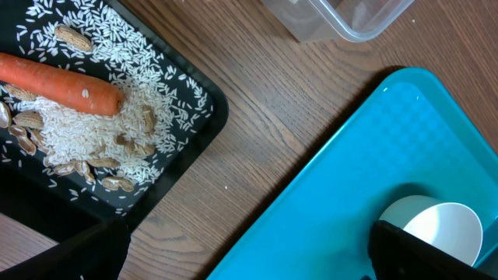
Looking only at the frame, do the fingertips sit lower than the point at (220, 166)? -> Yes.
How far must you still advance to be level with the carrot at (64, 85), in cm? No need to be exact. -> The remaining forward travel before the fingers are even with the carrot at (64, 85) is 12 cm.
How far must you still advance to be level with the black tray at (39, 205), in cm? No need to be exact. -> The remaining forward travel before the fingers are even with the black tray at (39, 205) is 10 cm.
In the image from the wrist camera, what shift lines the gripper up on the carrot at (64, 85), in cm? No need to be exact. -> Aiming the tool tip at the carrot at (64, 85) without moving forward requires 14 cm to the left and 2 cm up.
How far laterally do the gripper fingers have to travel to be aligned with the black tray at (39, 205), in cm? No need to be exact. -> Centering the tool tip on the black tray at (39, 205) calls for a sideways translation of 19 cm to the left.
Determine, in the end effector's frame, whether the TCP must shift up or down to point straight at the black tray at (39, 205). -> In the end effector's frame, the vertical direction toward the black tray at (39, 205) is down.
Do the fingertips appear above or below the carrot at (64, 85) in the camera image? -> In the camera image, the fingertips are below the carrot at (64, 85).
